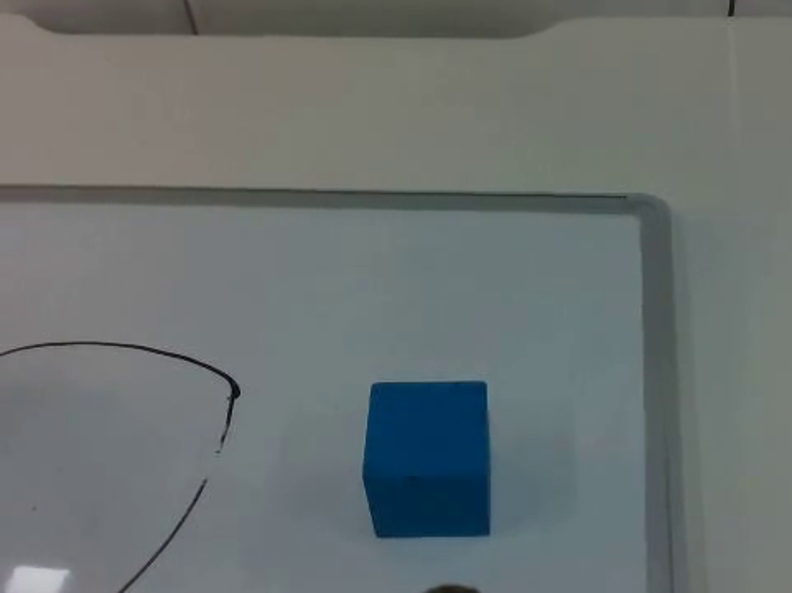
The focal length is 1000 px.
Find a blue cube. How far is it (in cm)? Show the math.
Position in the image: (425, 455)
Edge pixels: (426, 382), (426, 536)
Size in pixels = 536 - 382 = 154 px
Actual size ≈ 6.6 cm
Distance from the camera = focal length · actual size / size in pixels = 1000 · 6.6 / 154 = 42.9 cm
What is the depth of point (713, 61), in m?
0.641
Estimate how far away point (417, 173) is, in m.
0.588
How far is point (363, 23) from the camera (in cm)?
73.7
